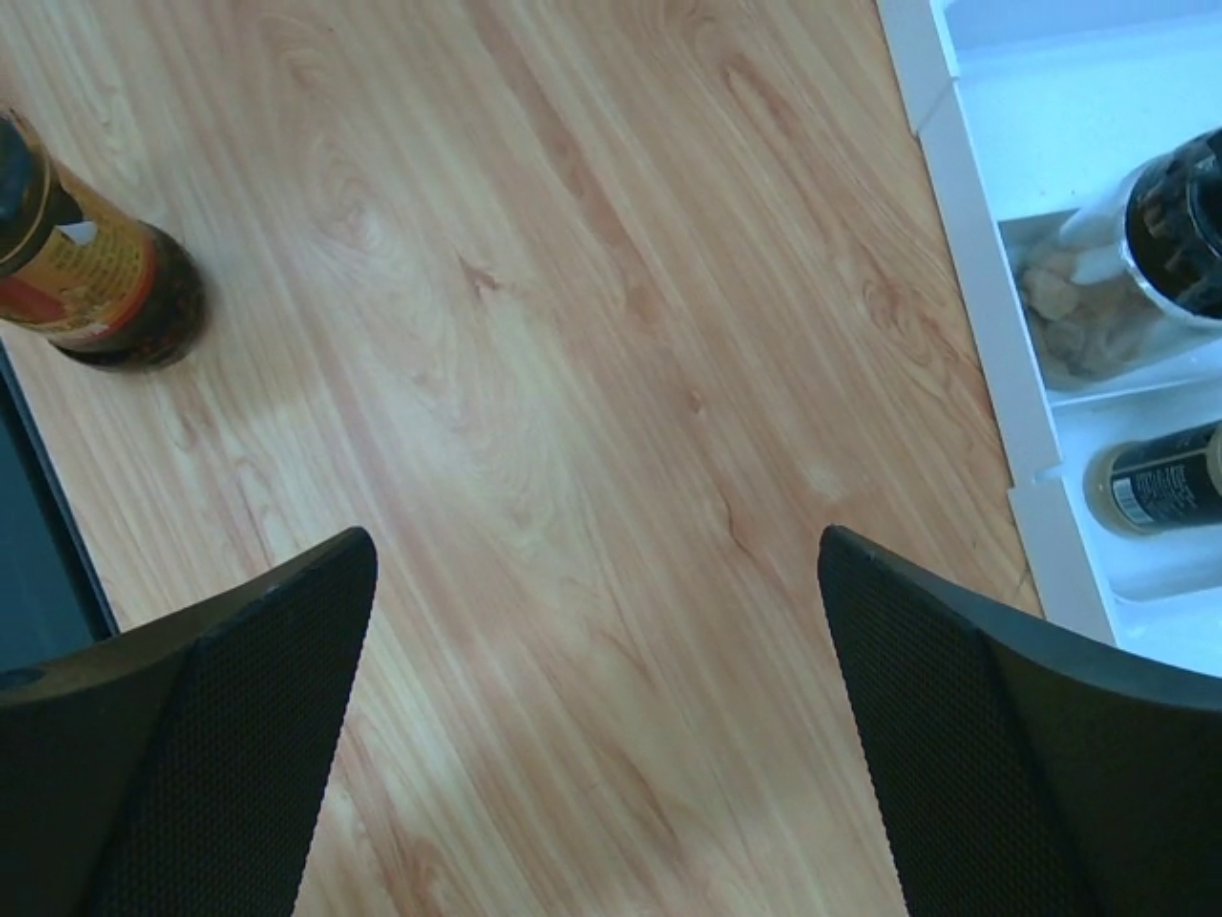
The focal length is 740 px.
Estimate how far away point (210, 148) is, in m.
0.346
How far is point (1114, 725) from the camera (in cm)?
6.6
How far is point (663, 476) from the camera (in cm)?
32.0
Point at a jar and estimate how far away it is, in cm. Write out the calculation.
Location: (1121, 287)
Edge pixels: (1110, 192), (1168, 356)
Size in the image = sqrt((1168 - 1110)**2 + (356 - 192)**2) = 174 px
Real size ~ 6.2 cm
Depth = focal length * real size / size in the image = 740 * 6.2 / 174 = 26.4 cm
